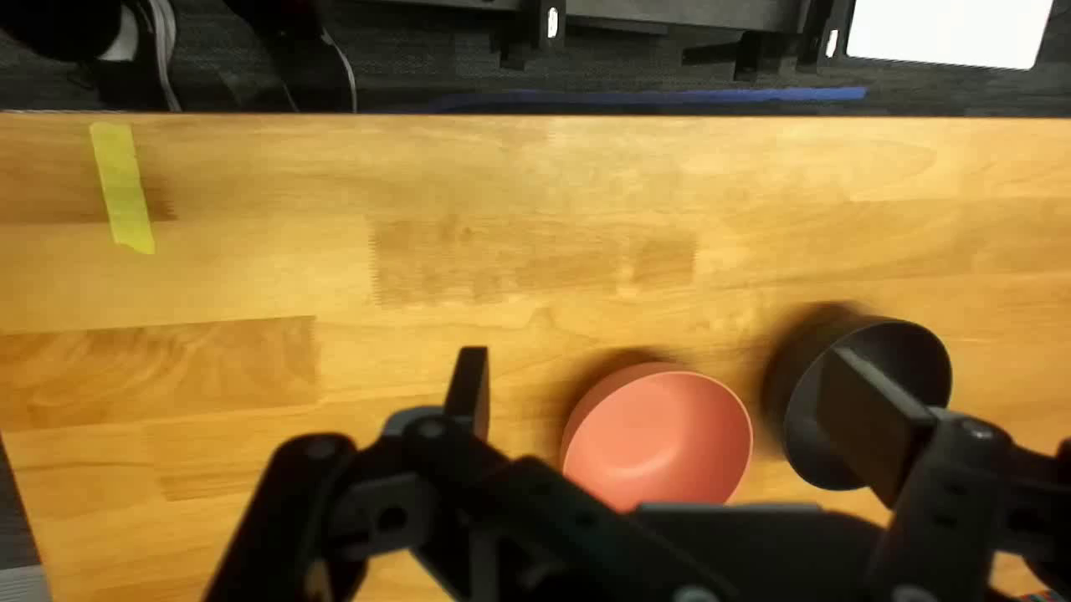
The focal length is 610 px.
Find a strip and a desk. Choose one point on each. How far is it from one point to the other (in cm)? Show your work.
Strip: pixel (124, 188), depth ~ 42.1 cm
Desk: pixel (535, 176), depth ~ 48.0 cm
Difference across the image ~ 28.3 cm
Depth difference = 48.0 - 42.1 = 5.9 cm
Distance = sqrt(difference across the image**2 + depth difference**2) = sqrt(28.3**2 + 5.9**2) = 28.9 cm
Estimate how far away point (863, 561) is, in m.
0.085
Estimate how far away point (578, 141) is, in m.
0.479
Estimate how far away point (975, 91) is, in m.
1.563
